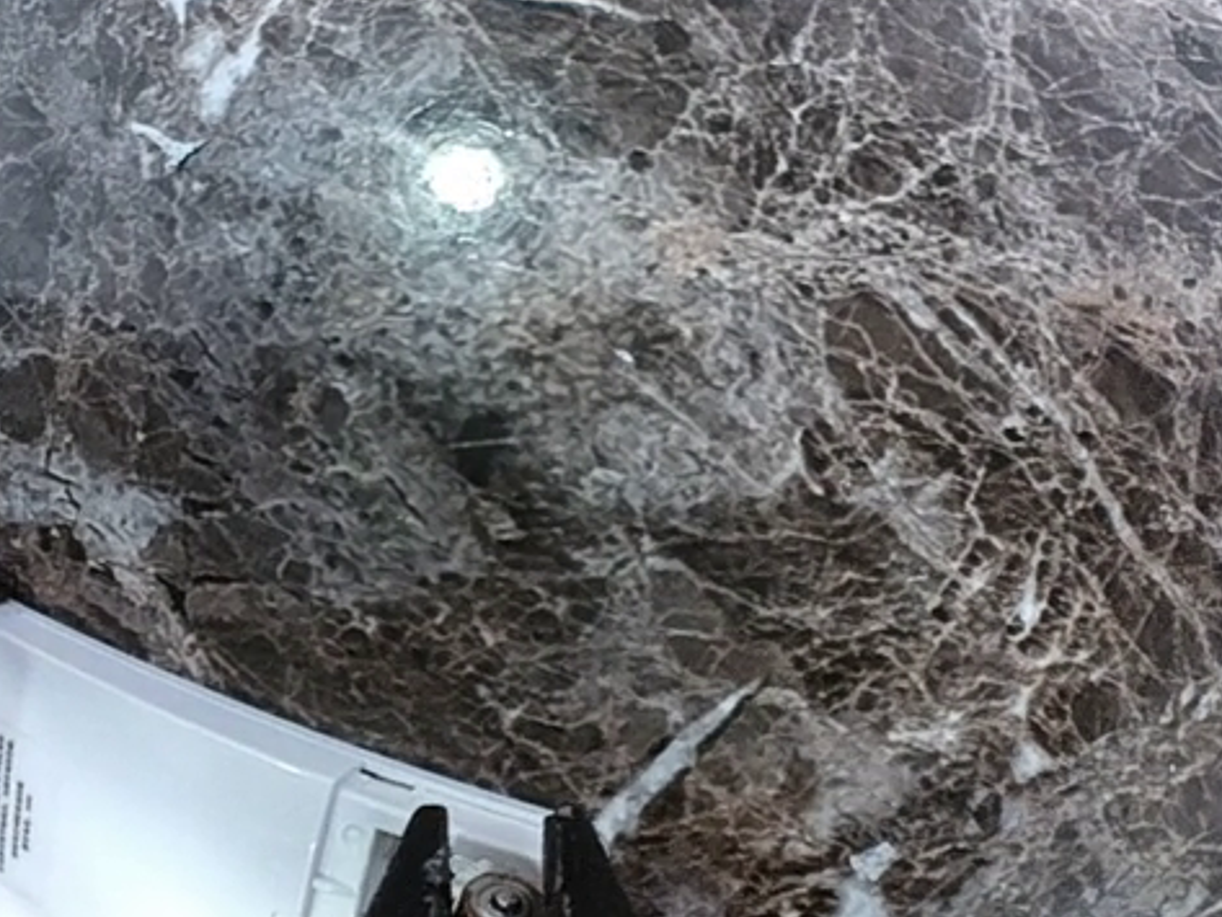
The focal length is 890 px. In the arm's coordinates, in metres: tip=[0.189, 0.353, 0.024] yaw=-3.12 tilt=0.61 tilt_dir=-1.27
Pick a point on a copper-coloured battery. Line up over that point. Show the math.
Copper-coloured battery: at (499, 913)
Going straight down, the gripper lands at: (498, 841)
Gap right in the picture ≈ 0.003 m
Gap up in the picture ≈ -0.003 m
Picture right, in the arm's axes = (cos(yaw), sin(yaw)) = (cos(-3.12), sin(-3.12)) = (-1.000, -0.022)
Picture up, in the arm's axes = (-sin(yaw), cos(yaw)) = (0.022, -1.000)
Move = gap right × picture right + gap up × picture up = 0.003 × (-1.000, -0.022) + (-0.003) × (0.022, -1.000) = (-0.003, 0.003) m
New position = tip + move = (0.189, 0.353) + (-0.003, 0.003) = (0.186, 0.356) m
Length of the move = √((-0.003)² + 0.003²) = 0.004 m
Lined up before the move (within 0.02 m)? 0.004 < 0.02, so yes
